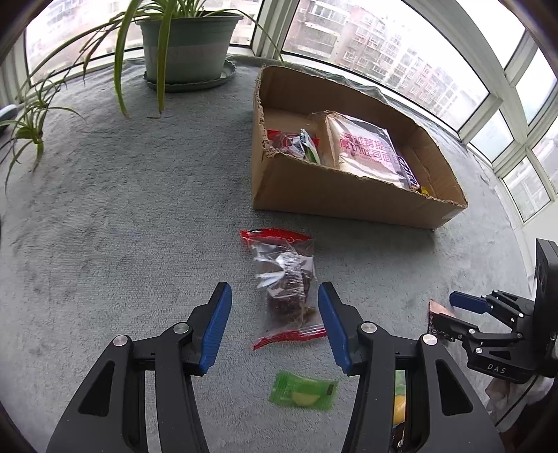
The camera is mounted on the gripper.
Give the depth of the spot at (158, 316) relative to the camera. I need it in m. Round it. Just the number. 0.12
Estimate the distance between the camera and the spot at (240, 255). I need it in m. Round it. Just the number. 0.15
Depth reading at the spot at (228, 348) in m? Round it. Just the number. 0.12
Roughly how much farther back than the spot at (373, 330) is the spot at (404, 228) in m? Round it. Just the number. 0.14
